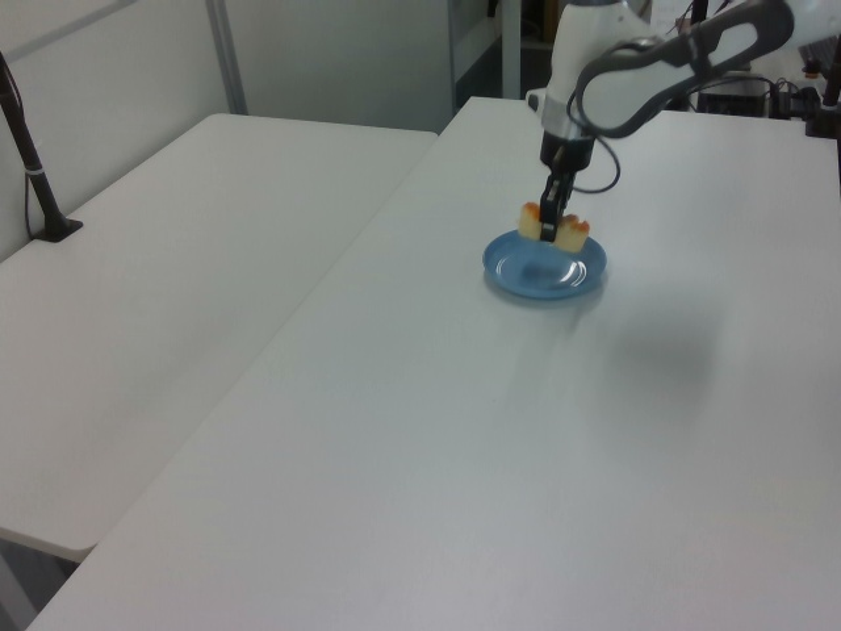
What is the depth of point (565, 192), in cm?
119.1
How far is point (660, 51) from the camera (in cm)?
92.1
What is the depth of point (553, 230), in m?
1.234
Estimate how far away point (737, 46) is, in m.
0.880
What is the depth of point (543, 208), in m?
1.177
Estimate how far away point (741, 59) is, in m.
0.887
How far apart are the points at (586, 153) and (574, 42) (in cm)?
16.5
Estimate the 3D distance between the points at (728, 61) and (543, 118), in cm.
29.8
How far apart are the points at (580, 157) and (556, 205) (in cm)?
7.6
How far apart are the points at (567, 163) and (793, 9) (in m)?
0.364
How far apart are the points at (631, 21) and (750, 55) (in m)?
0.194
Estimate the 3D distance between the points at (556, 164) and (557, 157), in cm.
1.2
